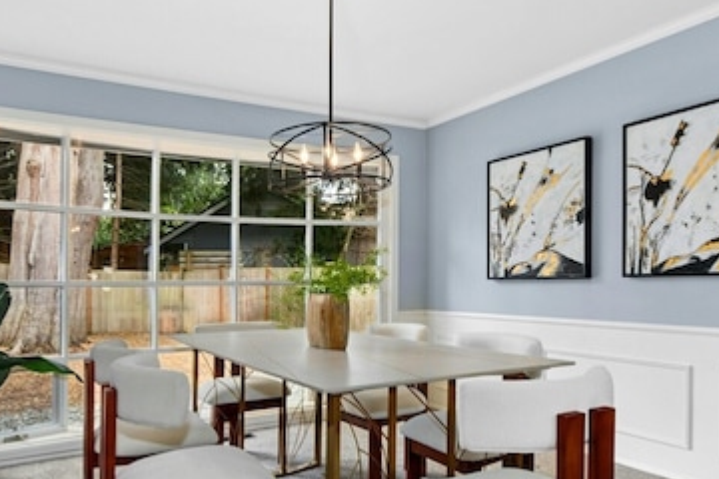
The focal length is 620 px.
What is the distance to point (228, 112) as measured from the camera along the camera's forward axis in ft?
15.1

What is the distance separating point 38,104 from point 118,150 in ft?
1.83

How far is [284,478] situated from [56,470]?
1365mm

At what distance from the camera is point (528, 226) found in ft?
14.1

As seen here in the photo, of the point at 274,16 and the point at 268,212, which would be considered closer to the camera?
the point at 274,16

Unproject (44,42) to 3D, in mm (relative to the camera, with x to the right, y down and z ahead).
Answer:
(-1820, -1131, 3663)

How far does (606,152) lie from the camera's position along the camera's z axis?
382 centimetres

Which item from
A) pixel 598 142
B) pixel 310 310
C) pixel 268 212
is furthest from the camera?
pixel 268 212

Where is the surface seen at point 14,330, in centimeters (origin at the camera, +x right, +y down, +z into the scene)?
(-219, 58, 392)

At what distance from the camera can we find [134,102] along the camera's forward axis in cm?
426

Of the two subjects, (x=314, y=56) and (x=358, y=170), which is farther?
(x=314, y=56)

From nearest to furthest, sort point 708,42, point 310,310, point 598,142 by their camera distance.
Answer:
point 310,310 < point 708,42 < point 598,142

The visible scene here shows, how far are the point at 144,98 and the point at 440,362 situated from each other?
3.05 metres

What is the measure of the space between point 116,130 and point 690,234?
3.53m

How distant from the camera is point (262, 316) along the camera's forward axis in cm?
475

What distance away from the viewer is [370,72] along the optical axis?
13.7 feet

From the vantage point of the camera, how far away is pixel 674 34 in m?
3.47

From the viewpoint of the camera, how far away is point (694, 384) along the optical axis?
3255 mm

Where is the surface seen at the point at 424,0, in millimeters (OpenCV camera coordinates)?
(322, -1176, 3147)

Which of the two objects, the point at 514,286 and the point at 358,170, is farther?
the point at 514,286

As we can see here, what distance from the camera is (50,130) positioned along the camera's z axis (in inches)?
159

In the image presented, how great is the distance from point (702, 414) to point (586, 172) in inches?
60.8

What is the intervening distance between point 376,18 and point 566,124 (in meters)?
1.52
